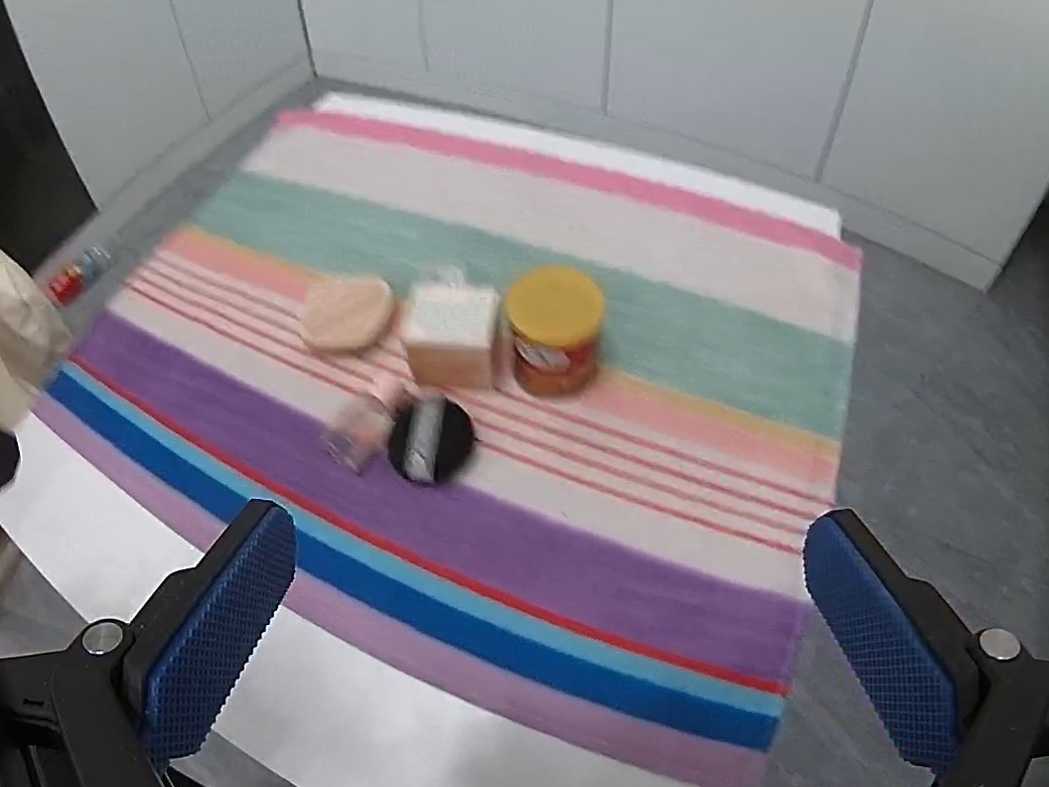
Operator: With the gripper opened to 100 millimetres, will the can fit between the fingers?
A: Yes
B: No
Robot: A
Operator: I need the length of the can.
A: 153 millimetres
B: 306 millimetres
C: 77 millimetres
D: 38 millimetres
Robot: C
